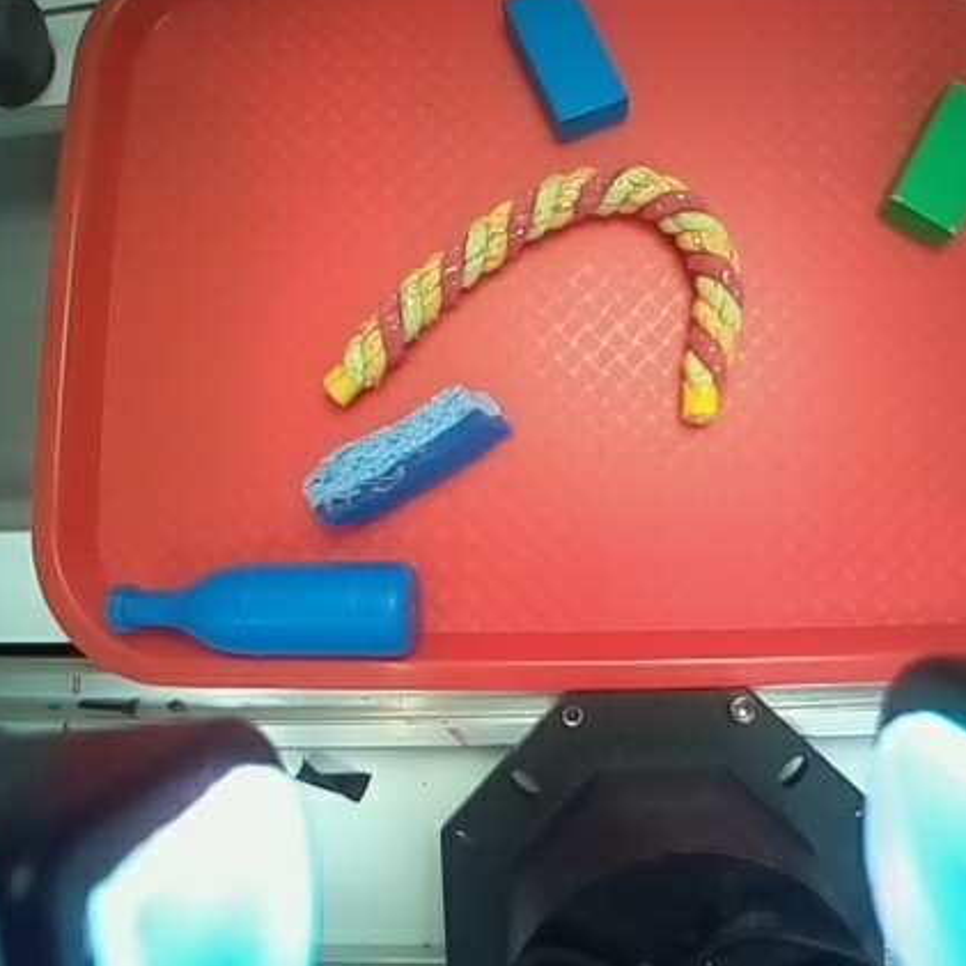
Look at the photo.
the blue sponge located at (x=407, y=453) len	7cm
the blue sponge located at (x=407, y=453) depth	26cm
